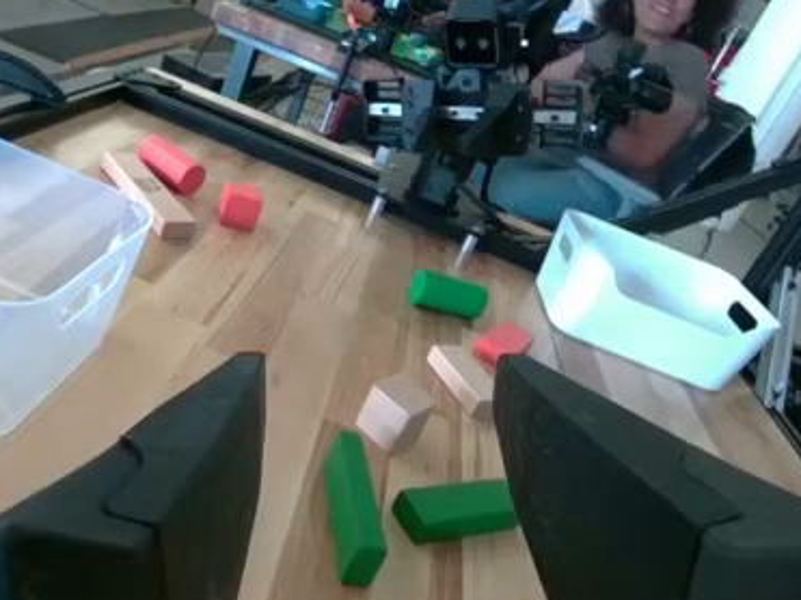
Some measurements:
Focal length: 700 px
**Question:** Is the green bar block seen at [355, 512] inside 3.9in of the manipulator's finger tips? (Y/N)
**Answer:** N

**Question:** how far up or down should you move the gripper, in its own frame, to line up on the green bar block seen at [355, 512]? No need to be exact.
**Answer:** The TCP, moving up or down in the tool frame to center on the green bar block seen at [355, 512], needs to go 16cm down.

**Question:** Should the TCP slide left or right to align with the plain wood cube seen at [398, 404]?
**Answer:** Compared with the jaws, the plain wood cube seen at [398, 404] is off to the right.

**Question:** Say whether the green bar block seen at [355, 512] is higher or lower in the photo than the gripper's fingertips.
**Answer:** The green bar block seen at [355, 512] is lower in the photo.

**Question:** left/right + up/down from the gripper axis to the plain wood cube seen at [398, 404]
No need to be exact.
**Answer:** Aligning the claw with the plain wood cube seen at [398, 404] in gripper coordinates takes 3cm right and 15cm down.

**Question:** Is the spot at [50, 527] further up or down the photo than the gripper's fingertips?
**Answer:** The spot at [50, 527] is further down in the photo.

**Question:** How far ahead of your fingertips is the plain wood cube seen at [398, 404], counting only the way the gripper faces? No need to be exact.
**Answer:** The approach depth from the fingertips to the plain wood cube seen at [398, 404] is about 25cm.

